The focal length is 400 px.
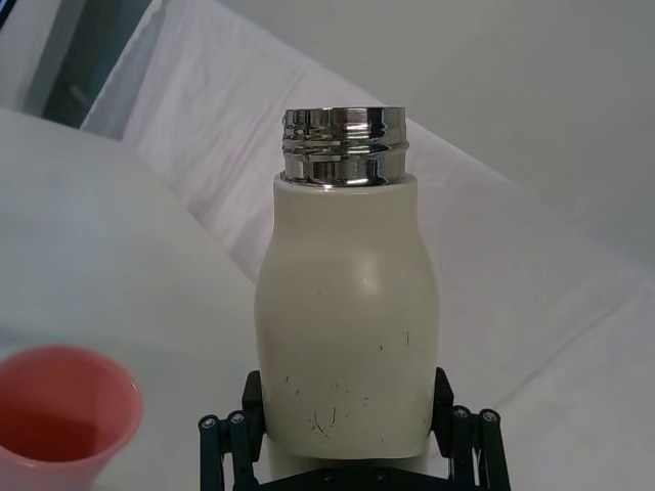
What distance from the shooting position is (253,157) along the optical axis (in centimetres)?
67.1

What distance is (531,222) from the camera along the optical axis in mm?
454

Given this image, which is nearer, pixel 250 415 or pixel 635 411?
pixel 250 415

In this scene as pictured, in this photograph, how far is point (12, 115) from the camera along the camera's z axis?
1.971ft

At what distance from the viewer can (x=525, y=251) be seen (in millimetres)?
454

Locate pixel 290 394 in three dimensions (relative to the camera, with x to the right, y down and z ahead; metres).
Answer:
(-0.014, 0.048, 0.134)

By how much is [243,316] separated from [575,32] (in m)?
0.690

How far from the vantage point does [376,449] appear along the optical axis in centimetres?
13.5

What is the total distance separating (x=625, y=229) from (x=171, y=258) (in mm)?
656

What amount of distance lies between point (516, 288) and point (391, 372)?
1.243 ft

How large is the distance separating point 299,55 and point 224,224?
0.303 m

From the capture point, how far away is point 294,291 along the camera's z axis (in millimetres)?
123

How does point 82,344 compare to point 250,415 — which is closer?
point 250,415

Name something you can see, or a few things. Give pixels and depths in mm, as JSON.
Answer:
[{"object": "pink cup lid", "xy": [57, 414], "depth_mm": 209}, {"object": "cream-white thermos", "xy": [347, 317], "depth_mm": 119}]

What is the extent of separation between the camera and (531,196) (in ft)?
1.514

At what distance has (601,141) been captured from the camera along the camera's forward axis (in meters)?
0.631

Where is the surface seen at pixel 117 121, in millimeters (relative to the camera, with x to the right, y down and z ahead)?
(-466, -284, 868)

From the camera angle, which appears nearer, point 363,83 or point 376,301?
point 376,301
